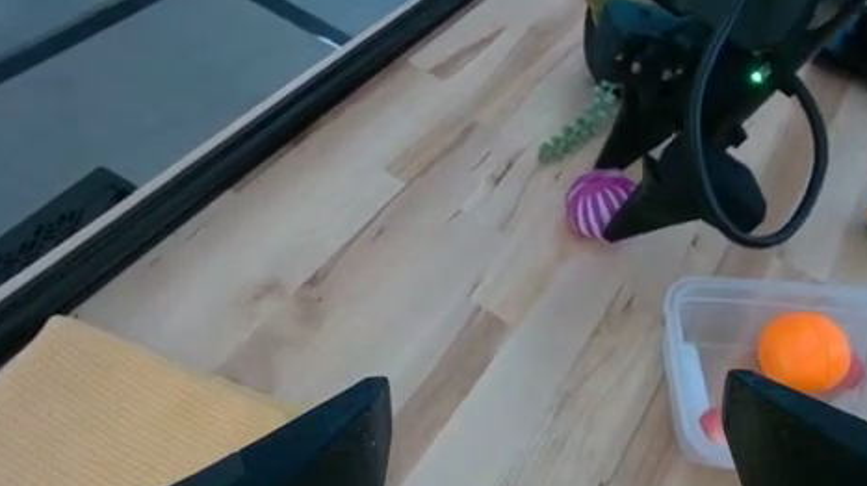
**Question:** To close the gap between the toy orange located at (804, 355) and the ball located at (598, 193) by moving only the ball, which way should the arm slide it in the image, right or left?
A) left
B) right
**Answer:** B

**Question:** Of the two sideways gaps around the toy orange located at (804, 355), is the gap to the left border the larger one?
A) yes
B) no
**Answer:** A

